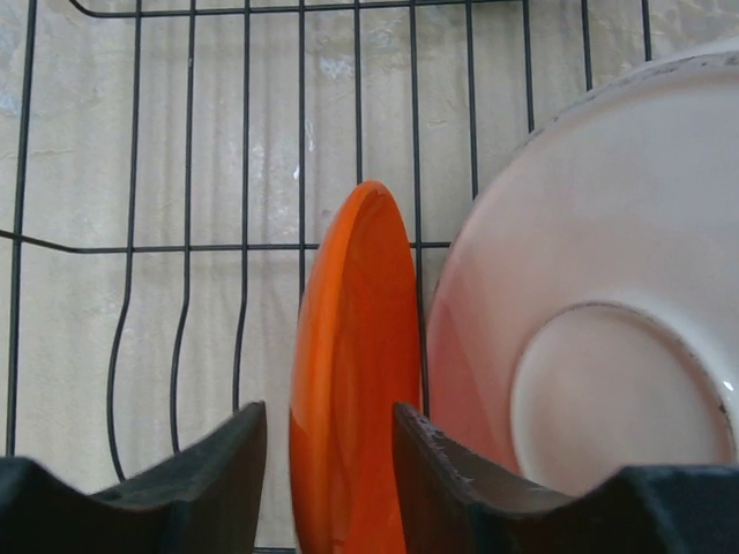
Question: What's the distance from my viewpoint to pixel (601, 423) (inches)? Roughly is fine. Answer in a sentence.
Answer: From the viewpoint of this photo, pixel (601, 423) is 6 inches away.

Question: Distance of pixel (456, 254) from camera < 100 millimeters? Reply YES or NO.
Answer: NO.

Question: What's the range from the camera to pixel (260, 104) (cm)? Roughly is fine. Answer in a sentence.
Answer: Looking through the camera, pixel (260, 104) is about 25 centimeters away.

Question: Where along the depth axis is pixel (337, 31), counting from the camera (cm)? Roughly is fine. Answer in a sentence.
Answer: Relative to the camera, pixel (337, 31) sits at a depth of 25 centimeters.

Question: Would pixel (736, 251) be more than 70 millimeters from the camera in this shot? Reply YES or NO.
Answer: YES.

